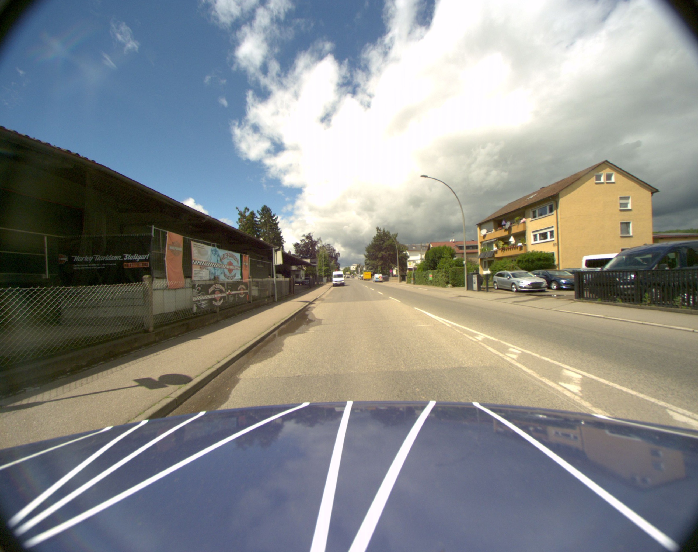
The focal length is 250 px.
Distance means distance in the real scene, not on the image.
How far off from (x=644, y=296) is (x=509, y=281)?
9126mm

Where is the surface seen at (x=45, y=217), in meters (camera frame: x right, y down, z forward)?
(-10.20, -2.06, 8.21)

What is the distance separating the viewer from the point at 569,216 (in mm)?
25016

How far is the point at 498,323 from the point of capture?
817 cm

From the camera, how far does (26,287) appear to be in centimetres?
618

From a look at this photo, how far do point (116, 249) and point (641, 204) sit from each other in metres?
41.5

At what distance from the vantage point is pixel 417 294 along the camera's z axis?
2032cm

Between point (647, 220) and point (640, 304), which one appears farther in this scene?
point (647, 220)

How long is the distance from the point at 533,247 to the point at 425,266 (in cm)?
1231

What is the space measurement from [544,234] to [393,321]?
3069 centimetres

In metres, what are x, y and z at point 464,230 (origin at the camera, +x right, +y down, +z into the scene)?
(9.62, -4.07, 20.61)

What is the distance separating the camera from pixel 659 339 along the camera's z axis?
19.3 feet

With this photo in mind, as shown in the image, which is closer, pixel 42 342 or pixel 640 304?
pixel 42 342

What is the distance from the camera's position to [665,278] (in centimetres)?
804

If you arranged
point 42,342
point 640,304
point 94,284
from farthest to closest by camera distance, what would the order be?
1. point 640,304
2. point 94,284
3. point 42,342

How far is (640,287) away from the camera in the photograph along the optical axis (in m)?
8.84

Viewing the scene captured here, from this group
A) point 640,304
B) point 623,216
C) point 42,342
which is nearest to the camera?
point 42,342

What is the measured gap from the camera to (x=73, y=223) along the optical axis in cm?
902

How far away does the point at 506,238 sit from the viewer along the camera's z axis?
3526 centimetres

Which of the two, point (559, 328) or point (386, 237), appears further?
point (386, 237)

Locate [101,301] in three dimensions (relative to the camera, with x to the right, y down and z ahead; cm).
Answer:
(-691, 62, 681)

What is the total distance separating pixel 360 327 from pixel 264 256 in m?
24.0

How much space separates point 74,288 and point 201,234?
7.86m
